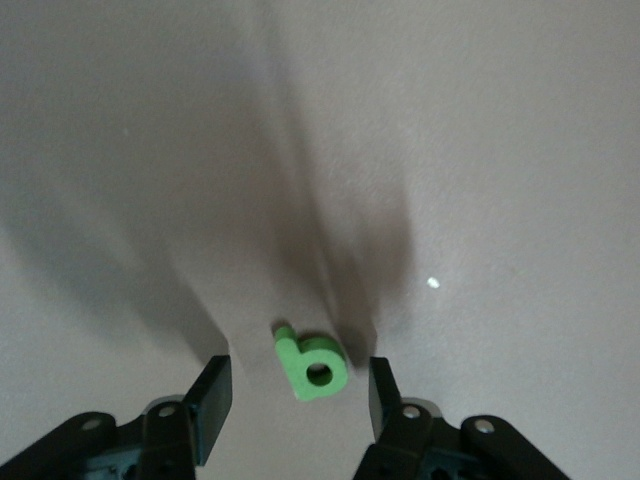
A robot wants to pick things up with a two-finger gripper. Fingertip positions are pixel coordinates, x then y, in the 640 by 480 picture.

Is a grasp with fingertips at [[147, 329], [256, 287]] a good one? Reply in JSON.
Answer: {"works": false, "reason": "misses"}

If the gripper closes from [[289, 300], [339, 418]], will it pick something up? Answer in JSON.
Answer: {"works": false, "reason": "slips"}

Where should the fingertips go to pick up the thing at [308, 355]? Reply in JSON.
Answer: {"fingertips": [[260, 373], [368, 339]]}

